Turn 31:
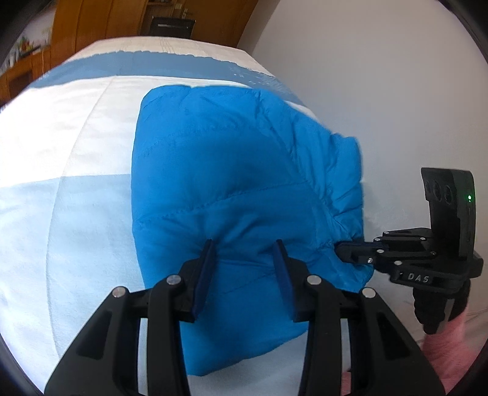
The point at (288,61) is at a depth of 123.7 cm.
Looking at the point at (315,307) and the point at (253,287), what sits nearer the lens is the point at (315,307).
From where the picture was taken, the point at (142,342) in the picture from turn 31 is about 10.6 cm away.
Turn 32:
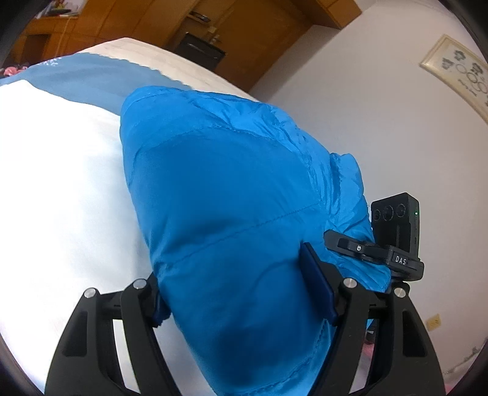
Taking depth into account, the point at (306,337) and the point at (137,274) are 12.7 cm apart.
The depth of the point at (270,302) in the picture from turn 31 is 10.5 cm.
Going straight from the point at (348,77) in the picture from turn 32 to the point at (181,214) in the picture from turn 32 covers 174.8 cm.
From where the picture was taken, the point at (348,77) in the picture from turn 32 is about 113.7 cm away.
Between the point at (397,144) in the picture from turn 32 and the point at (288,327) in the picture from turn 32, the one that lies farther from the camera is the point at (397,144) in the picture from turn 32.
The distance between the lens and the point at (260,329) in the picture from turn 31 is 9.5 cm.
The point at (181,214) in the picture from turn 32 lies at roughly 8.8 cm from the camera.
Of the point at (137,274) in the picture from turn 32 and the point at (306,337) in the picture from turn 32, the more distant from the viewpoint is the point at (137,274) in the picture from turn 32.
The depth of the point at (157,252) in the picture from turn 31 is 10.4 cm.
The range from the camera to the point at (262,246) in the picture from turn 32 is 8.9 cm.
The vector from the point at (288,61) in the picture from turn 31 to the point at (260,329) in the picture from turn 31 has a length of 175.2 cm.
